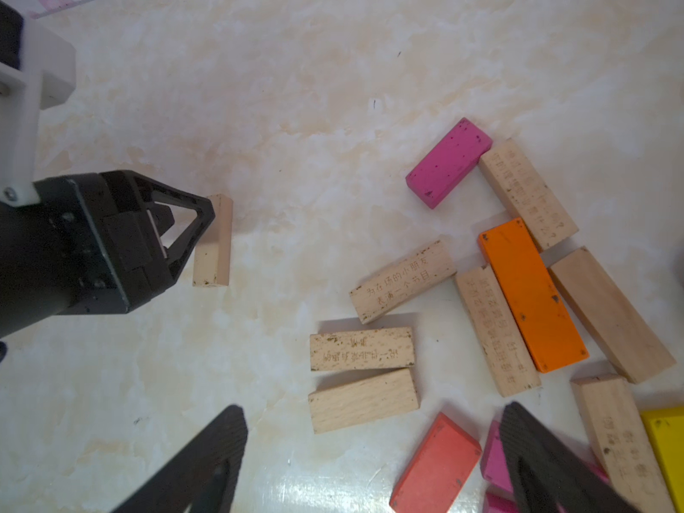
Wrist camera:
Consider two statements: the orange block at (555, 344) is to the right of the plain wooden block at (410, 276), and the orange block at (555, 344) is to the left of the plain wooden block at (410, 276). Which statement fails, the first claim or the second claim? The second claim.
Seen from the camera, is the motion left or right when the hand shifts sideways from where the plain wooden block at (410, 276) is to where the orange block at (555, 344) is? Right.
